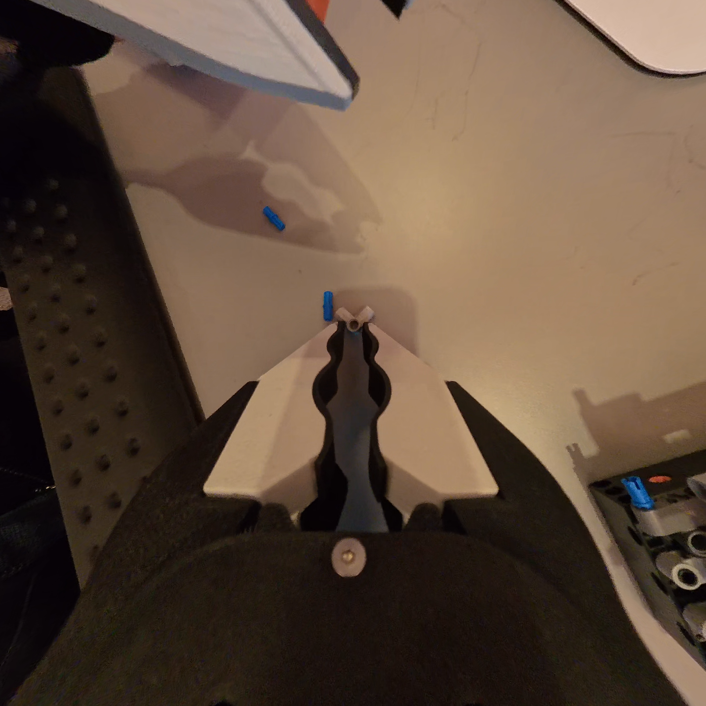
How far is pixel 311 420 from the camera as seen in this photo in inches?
3.15

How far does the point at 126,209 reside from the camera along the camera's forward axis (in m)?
0.200

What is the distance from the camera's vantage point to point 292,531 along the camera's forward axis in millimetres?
55

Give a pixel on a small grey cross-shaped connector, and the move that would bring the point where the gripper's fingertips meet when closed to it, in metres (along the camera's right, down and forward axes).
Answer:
(344,313), offset (-0.005, -0.007, 0.007)

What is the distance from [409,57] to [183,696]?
0.251 m

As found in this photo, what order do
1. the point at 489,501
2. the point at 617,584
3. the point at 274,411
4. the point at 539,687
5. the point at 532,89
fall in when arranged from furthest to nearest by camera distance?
the point at 532,89 → the point at 617,584 → the point at 274,411 → the point at 489,501 → the point at 539,687

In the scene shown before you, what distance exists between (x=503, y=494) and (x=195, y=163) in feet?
0.801

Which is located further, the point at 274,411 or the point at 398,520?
the point at 398,520

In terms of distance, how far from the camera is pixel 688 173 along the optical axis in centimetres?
13.0

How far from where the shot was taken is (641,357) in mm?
128

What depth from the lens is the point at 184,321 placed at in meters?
0.186

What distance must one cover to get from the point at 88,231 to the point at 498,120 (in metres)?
0.245

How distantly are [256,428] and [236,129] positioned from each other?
204 mm

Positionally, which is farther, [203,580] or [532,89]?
[532,89]

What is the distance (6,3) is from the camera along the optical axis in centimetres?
6.2

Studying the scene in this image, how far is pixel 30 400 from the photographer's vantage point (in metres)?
0.224

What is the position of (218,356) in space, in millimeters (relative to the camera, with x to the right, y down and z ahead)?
(-81, 2, 178)

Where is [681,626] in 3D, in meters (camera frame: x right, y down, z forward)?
(0.111, 0.093, 0.100)
